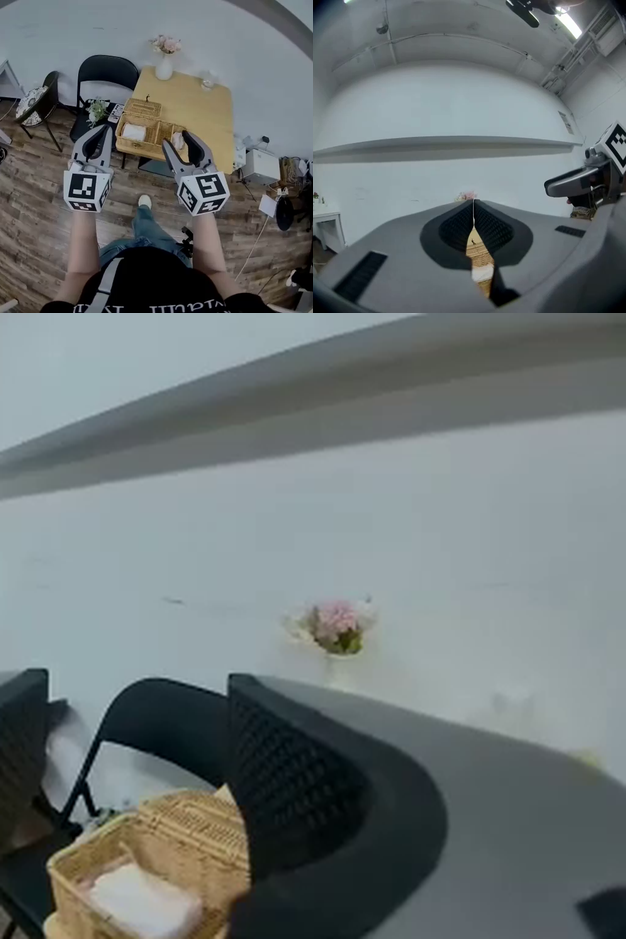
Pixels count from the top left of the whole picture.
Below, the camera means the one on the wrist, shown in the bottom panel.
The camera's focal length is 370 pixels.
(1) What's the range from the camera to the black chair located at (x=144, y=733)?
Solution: 96.6 centimeters
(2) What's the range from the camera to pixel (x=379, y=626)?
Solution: 85.3 centimeters
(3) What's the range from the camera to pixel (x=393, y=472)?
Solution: 79.7 centimeters
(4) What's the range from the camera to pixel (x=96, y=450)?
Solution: 102.0 centimeters
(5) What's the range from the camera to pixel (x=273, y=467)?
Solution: 86.0 centimeters
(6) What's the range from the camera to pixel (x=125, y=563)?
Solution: 103.5 centimeters
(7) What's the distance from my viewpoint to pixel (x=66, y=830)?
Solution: 88.3 centimeters
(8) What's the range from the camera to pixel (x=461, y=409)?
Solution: 73.9 centimeters
